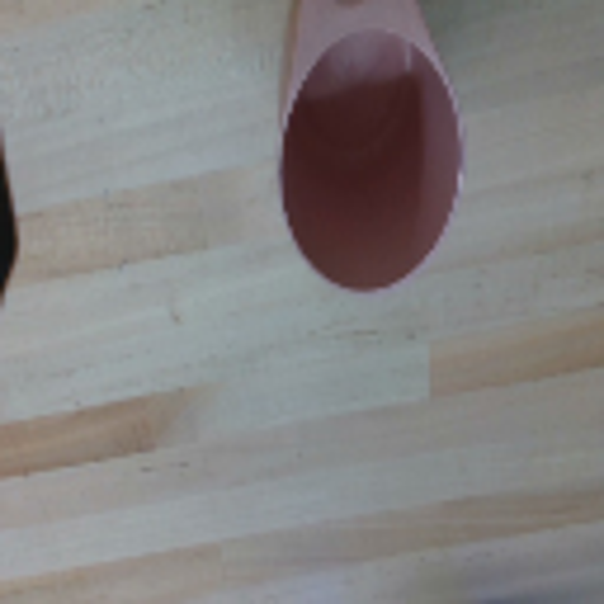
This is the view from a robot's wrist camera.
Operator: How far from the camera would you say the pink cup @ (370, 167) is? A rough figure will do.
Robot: 33 centimeters
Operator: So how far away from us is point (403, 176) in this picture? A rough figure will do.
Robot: 30 centimeters
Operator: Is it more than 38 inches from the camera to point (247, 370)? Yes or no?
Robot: No
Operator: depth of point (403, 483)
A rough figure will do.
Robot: 43 centimeters
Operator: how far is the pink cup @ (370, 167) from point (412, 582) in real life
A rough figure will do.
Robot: 27 centimeters
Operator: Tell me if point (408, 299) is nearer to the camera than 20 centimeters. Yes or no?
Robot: No
